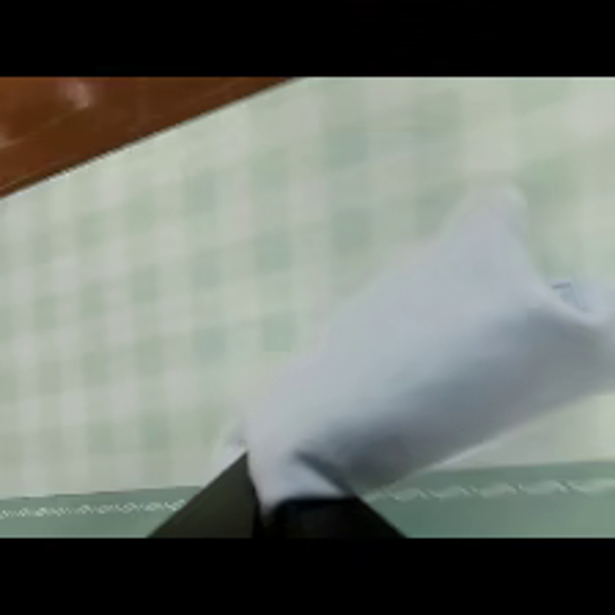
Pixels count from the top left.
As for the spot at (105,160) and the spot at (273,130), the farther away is the spot at (105,160).
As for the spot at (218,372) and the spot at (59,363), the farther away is the spot at (59,363).
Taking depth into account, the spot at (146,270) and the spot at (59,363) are 0.169m apart.
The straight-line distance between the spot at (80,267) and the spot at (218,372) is 0.233m.
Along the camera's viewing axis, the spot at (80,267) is 0.734m out.
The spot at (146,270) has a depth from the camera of 0.679m.
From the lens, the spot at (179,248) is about 0.655m away.
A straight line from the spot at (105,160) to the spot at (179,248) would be 0.153m long.
